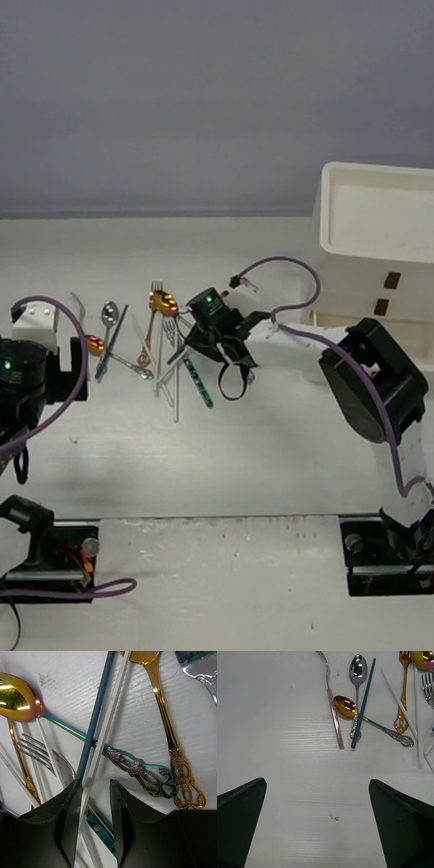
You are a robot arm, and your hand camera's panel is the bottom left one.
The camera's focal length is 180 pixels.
How far back from the lens is the white chopstick near (107, 723)?
A) 3 centimeters
B) 29 centimeters
C) 14 centimeters
D) 7 centimeters
C)
How far back from the lens is the spot at pixel (8, 662)?
A) 17 centimeters
B) 26 centimeters
A)
How far back from the lens is the spot at pixel (129, 661)?
A) 12 centimeters
B) 26 centimeters
A)
